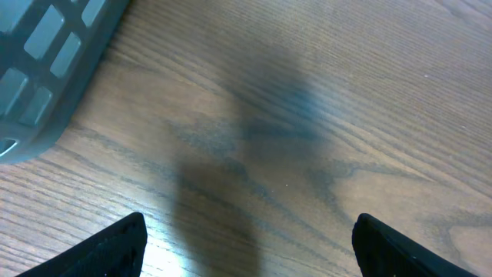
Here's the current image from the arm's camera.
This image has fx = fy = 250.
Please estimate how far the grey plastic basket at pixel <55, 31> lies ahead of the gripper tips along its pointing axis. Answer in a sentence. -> For the fingertips to be even with the grey plastic basket at pixel <55, 31>, the arm must advance 7.2 centimeters.
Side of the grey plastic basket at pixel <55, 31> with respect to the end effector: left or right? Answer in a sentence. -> To reach the grey plastic basket at pixel <55, 31>, the hand has to go left.
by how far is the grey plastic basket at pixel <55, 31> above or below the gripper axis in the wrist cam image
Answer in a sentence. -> Viewed through the wrist-mounted camera, the grey plastic basket at pixel <55, 31> is displaced vertically from the gripper's boresight by 6.6 centimeters up.
